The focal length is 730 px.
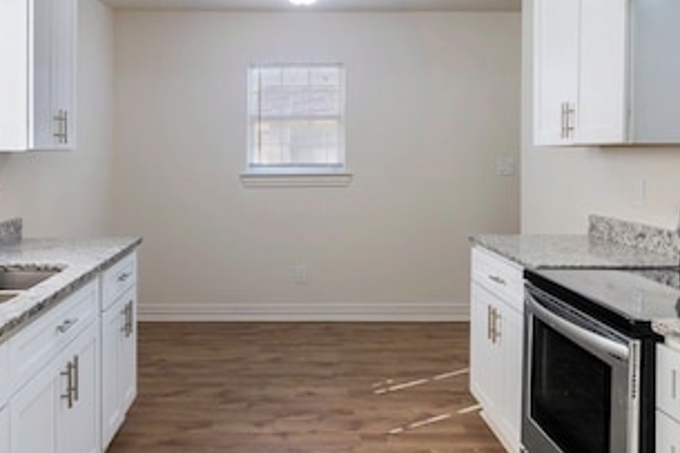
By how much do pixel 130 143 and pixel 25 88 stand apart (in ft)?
9.32

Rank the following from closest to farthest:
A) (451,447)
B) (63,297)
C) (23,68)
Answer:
1. (63,297)
2. (23,68)
3. (451,447)

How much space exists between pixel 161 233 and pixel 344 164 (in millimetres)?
1553

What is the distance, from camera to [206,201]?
5719 millimetres

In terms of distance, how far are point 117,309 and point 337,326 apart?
107 inches

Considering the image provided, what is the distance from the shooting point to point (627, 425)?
195 cm

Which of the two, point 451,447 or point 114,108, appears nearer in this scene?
point 451,447

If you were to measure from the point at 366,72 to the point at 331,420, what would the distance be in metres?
3.00

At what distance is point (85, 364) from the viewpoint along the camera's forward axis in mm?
2638

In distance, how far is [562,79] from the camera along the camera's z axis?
10.3ft

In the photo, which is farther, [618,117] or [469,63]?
[469,63]

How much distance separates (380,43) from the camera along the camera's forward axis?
18.6 ft

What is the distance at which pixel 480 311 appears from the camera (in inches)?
138

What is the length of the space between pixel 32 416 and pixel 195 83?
394cm

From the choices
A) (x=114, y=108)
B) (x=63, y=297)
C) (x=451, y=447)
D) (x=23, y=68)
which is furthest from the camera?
(x=114, y=108)

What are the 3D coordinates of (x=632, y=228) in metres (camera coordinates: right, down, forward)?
(1.29, 0.00, 3.29)

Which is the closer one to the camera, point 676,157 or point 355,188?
point 676,157

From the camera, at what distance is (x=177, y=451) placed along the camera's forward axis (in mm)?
3243

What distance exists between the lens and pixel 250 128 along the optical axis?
572 centimetres

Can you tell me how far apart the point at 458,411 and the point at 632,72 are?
6.45 feet

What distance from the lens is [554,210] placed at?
4371 millimetres

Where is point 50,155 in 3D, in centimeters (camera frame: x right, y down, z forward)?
(-165, -41, 403)

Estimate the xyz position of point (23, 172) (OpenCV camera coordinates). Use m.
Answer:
(-1.61, -0.27, 3.59)
